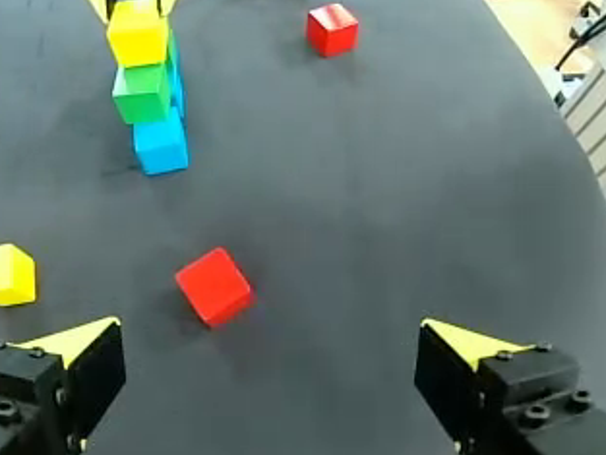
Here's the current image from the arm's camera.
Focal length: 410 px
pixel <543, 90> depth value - 32.5 cm
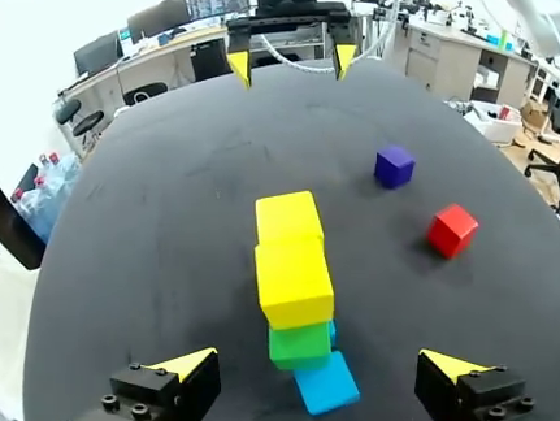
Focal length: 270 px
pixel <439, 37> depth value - 130.3 cm
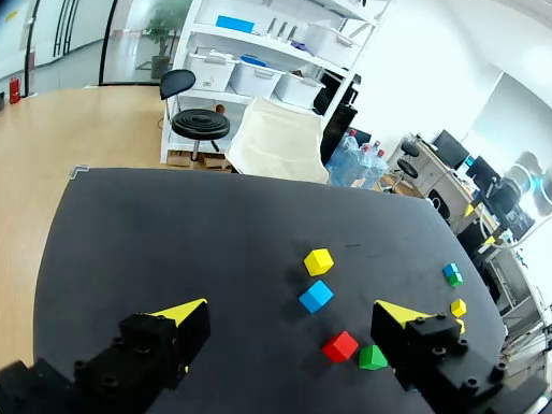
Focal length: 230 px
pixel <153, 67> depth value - 237.3 cm
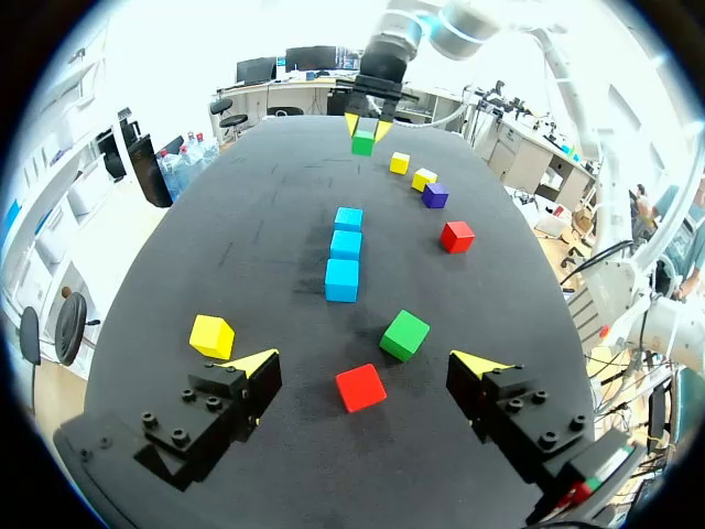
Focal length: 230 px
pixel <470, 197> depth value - 39.3 cm
